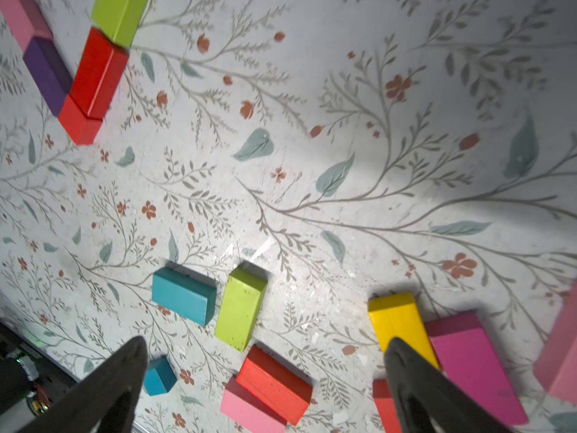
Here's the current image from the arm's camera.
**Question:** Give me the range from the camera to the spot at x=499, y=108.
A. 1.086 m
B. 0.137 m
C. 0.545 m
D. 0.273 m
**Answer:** B

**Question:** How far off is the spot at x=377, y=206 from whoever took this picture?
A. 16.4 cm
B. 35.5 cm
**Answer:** A

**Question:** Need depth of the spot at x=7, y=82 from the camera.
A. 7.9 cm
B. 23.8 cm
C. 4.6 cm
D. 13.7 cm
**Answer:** B

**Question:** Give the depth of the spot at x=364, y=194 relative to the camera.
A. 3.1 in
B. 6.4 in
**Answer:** B

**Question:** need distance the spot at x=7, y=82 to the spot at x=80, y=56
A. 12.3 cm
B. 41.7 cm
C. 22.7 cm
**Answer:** A

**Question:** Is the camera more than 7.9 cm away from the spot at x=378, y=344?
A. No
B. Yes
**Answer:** B

